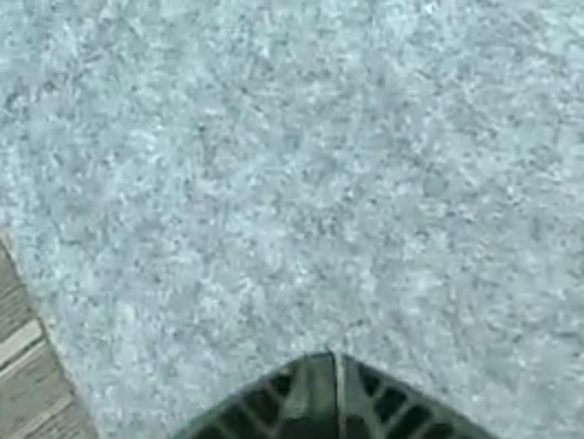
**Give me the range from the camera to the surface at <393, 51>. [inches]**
around 8.9 in

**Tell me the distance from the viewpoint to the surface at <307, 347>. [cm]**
around 22.0 cm

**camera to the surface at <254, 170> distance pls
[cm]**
around 23.5 cm

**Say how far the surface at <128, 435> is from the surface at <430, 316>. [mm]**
around 77 mm

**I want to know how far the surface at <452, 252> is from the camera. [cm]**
around 21.0 cm

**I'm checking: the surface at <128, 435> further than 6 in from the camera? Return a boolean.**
true

